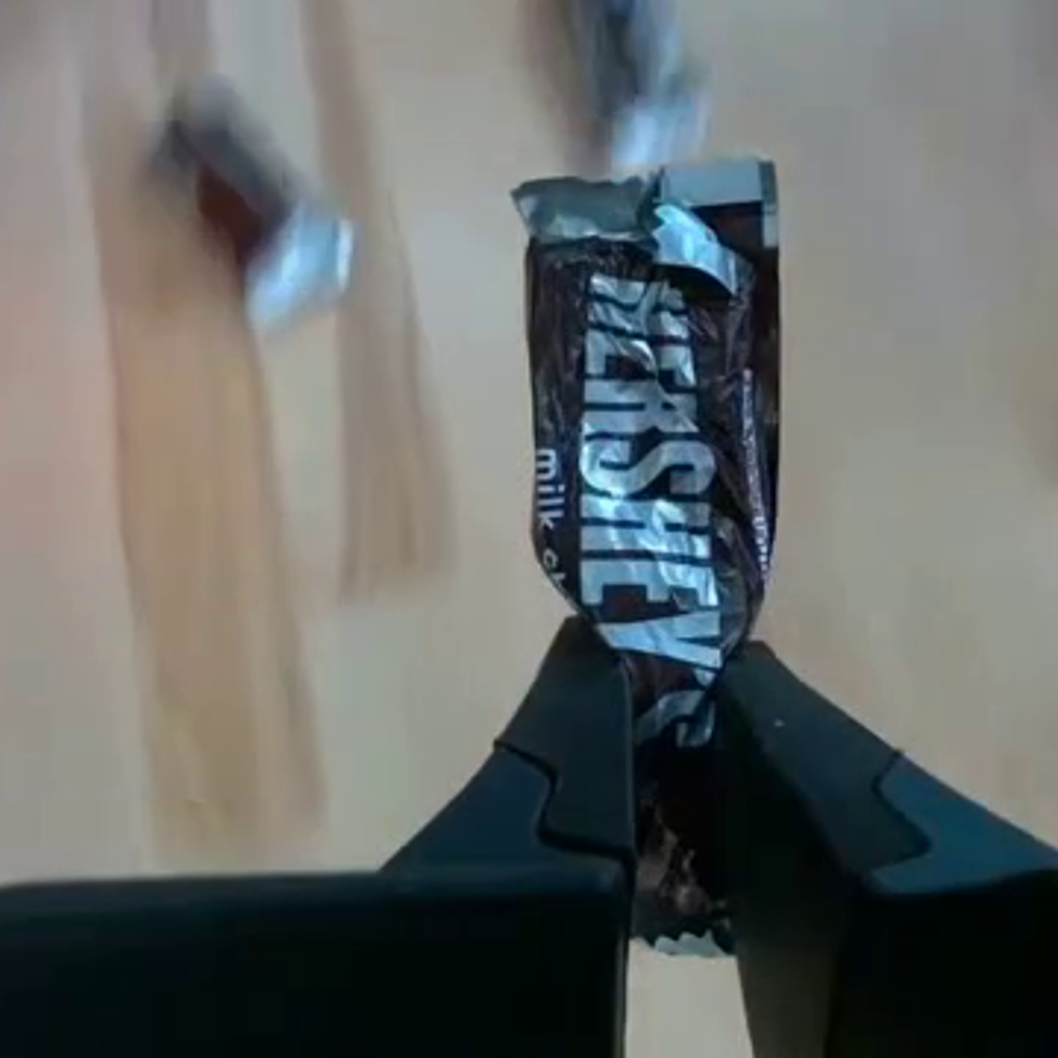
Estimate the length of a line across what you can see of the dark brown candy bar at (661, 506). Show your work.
Actual size ≈ 7.8 cm
Edge pixels: (644, 178), (684, 938)
Apparent size = √((684 − 644)² + (938 − 178)²) = 761 px
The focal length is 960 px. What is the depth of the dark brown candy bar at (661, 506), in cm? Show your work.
Distance = focal length × actual size / apparent size = 960 × 7.8 / 761 = 9.8 cm
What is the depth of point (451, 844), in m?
0.063
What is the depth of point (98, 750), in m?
0.234
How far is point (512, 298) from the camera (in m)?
0.255
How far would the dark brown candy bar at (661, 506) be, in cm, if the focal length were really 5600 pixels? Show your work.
Distance = focal length × actual size / apparent size = 5600 × 7.8 / 761 = 57.4 cm
